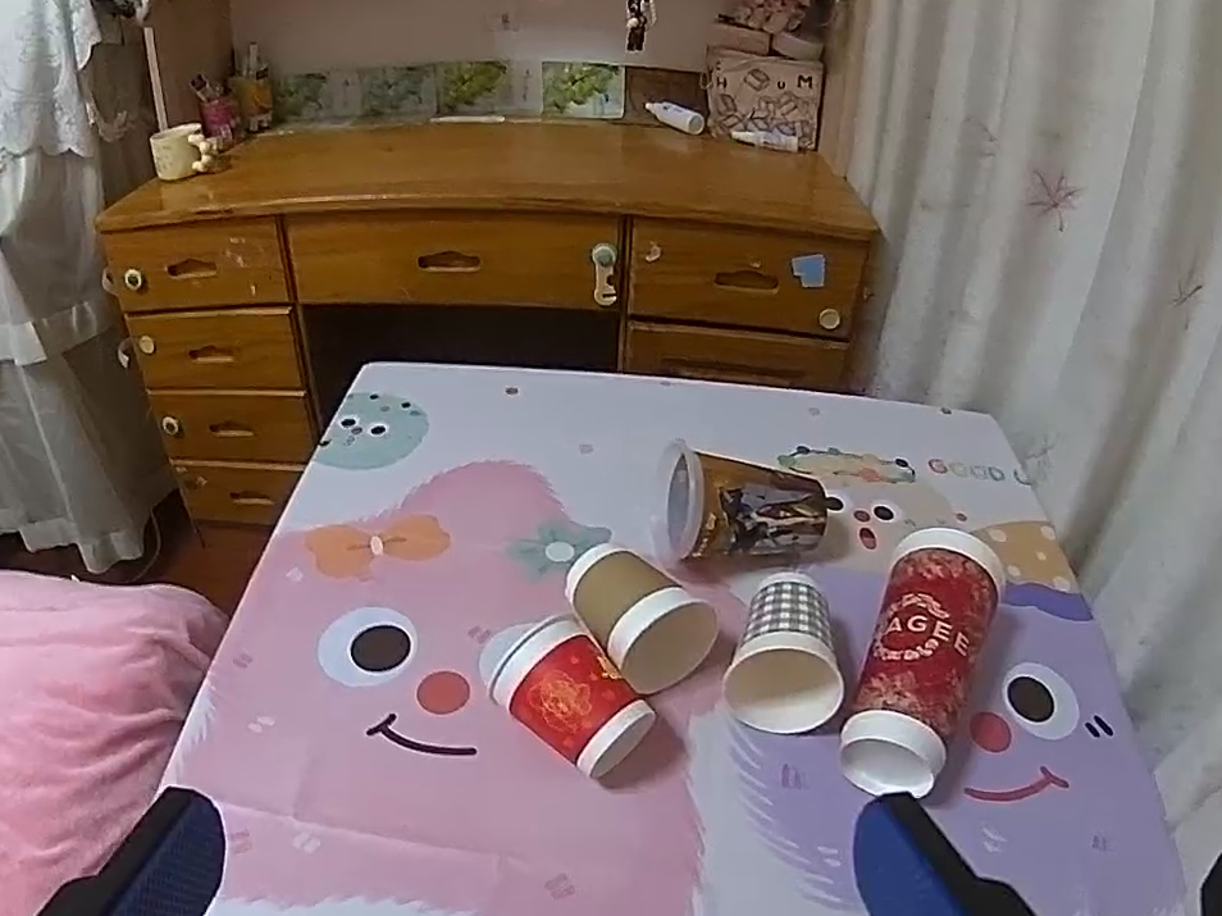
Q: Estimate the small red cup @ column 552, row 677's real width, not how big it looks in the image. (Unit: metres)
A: It measures about 0.061 m.
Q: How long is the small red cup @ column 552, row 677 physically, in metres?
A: close to 0.093 m
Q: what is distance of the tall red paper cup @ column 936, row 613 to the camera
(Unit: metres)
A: The tall red paper cup @ column 936, row 613 sits about 0.461 m away.
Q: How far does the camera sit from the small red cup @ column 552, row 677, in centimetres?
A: The depth is 45.0 cm.
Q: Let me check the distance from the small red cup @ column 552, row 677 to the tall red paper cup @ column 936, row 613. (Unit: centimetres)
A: About 24.9 cm.
